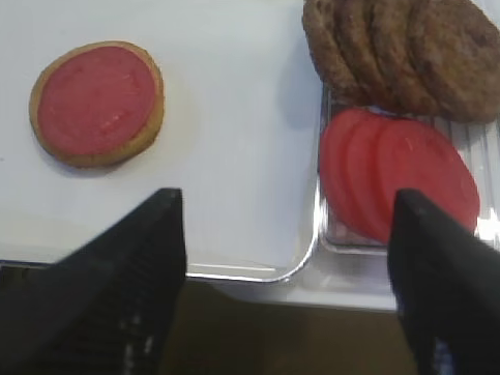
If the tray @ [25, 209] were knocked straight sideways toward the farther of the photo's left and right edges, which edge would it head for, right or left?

right

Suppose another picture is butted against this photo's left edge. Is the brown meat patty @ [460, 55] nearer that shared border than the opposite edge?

no

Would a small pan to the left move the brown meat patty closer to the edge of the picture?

yes

